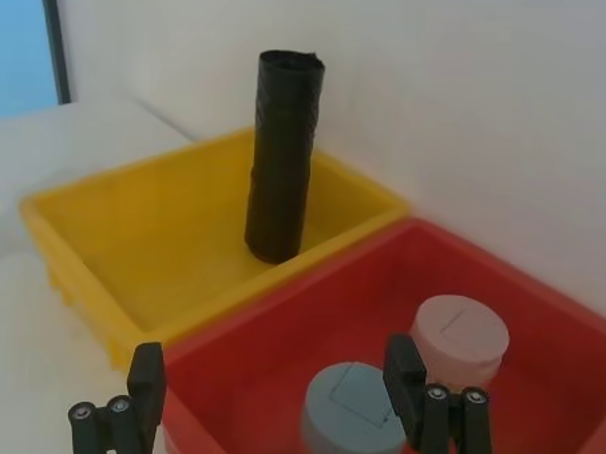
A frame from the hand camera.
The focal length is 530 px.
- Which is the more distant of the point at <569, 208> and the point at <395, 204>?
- The point at <395, 204>.
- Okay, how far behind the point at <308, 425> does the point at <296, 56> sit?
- Around 13.4 centimetres.
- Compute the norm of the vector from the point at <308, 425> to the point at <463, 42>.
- Around 25.5 centimetres.
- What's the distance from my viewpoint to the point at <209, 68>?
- Around 54.9 centimetres.
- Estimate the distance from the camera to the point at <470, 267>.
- Around 36.7 centimetres.
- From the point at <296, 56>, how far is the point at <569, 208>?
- Around 20.0 centimetres.
